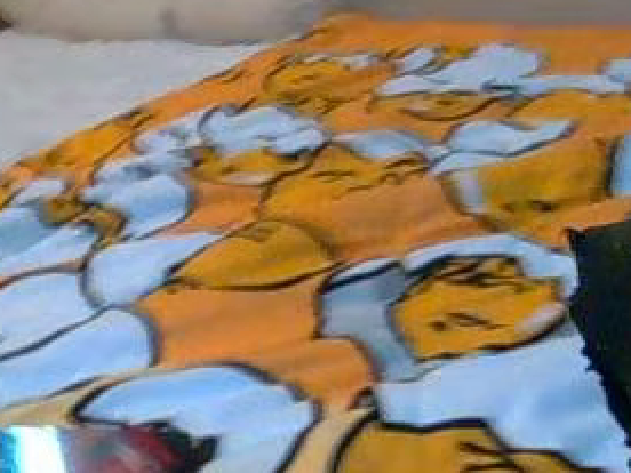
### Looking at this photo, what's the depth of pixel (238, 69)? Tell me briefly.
The depth is 119 cm.

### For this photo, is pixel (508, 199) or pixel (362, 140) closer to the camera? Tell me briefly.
Pixel (508, 199) is closer to the camera.

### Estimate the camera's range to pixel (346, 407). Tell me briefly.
Depth: 50 cm.

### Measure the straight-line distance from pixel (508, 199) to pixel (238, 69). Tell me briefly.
About 55 cm apart.

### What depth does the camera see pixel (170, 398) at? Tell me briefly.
About 52 cm.

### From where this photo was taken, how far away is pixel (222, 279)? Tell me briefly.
It's about 65 cm away.

